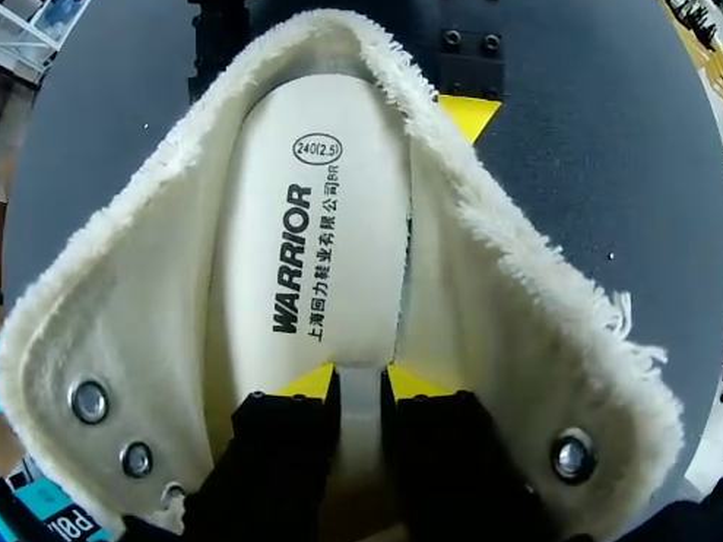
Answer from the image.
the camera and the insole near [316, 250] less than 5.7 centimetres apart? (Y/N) N
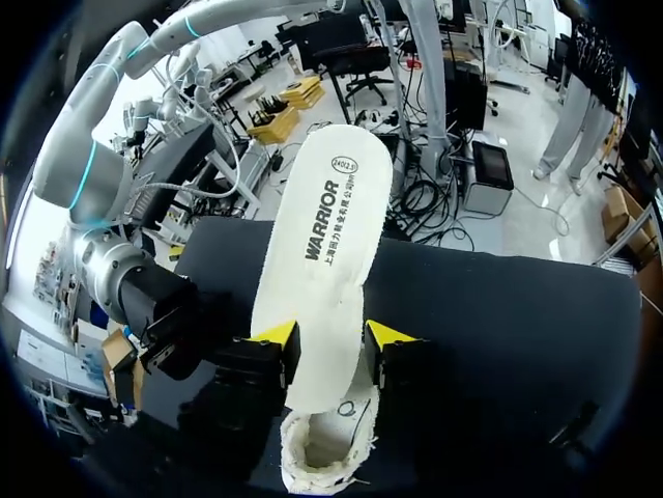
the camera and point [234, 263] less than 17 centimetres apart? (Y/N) N
